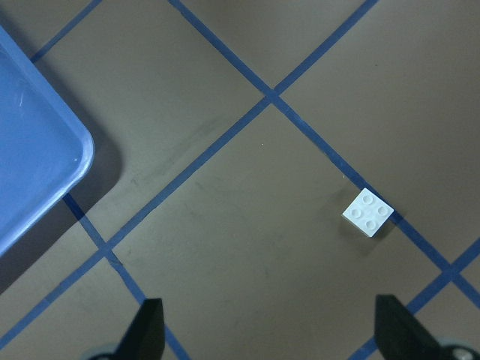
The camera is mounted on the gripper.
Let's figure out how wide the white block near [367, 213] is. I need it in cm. Probably around 3.1 centimetres.
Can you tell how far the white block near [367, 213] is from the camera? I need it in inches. Depth: 12.0 inches.
